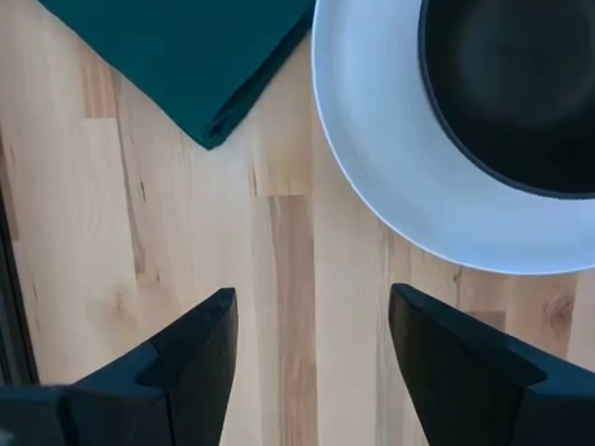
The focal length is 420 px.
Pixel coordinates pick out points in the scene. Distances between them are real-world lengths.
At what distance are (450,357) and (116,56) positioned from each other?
258mm

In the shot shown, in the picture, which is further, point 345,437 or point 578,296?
point 345,437

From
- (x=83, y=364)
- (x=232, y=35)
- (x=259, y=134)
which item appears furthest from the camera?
(x=83, y=364)

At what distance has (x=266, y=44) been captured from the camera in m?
0.24

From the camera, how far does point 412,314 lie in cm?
9.1

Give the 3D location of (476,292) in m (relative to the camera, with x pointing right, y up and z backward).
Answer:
(0.122, -0.048, -0.293)

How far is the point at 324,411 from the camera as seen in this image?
1.035 feet

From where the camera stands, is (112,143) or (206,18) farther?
(112,143)

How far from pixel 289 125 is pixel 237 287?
11.8 centimetres

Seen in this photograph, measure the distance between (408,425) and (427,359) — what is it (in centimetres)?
26.7

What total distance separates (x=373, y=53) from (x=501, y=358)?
0.754 feet

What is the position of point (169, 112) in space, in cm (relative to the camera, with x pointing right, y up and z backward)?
(-7.9, 6.8, -25.3)

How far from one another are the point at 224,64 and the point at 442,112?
128mm

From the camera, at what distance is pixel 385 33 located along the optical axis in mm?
258

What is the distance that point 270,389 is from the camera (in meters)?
0.31

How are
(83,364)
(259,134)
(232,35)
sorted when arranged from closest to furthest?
(232,35)
(259,134)
(83,364)

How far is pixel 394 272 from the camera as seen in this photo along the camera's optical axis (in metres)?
0.29

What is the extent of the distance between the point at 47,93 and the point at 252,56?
147 mm

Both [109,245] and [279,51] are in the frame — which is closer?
[279,51]

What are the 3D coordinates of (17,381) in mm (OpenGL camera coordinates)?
(-217, -123, -307)

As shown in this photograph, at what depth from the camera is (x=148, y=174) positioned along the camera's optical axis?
0.932 feet

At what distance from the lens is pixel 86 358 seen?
314mm

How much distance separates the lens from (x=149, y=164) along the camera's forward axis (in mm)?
283
